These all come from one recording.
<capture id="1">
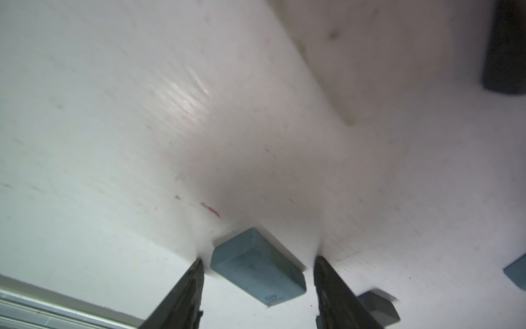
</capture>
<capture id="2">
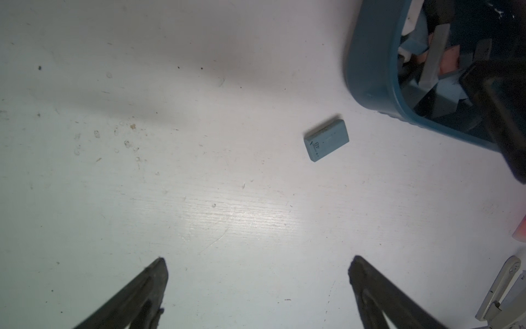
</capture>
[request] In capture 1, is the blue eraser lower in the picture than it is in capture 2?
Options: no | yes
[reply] yes
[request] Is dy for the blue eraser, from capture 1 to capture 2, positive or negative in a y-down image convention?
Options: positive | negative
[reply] negative
